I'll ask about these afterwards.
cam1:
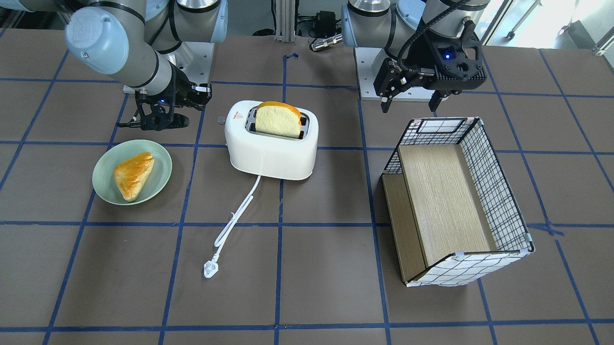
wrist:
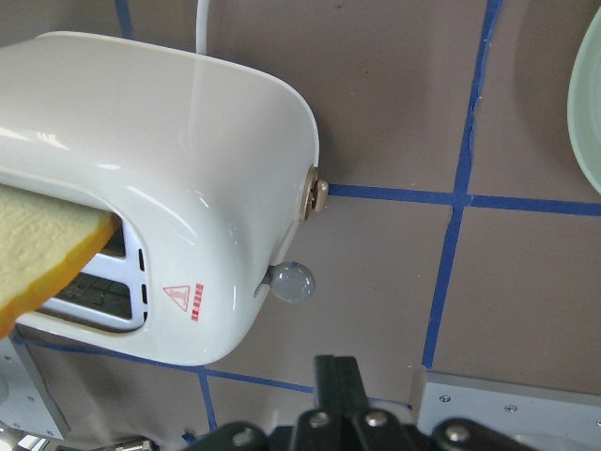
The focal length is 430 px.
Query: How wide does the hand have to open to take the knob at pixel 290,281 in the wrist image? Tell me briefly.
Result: The knob at pixel 290,281 in the wrist image: about 2.3 cm.
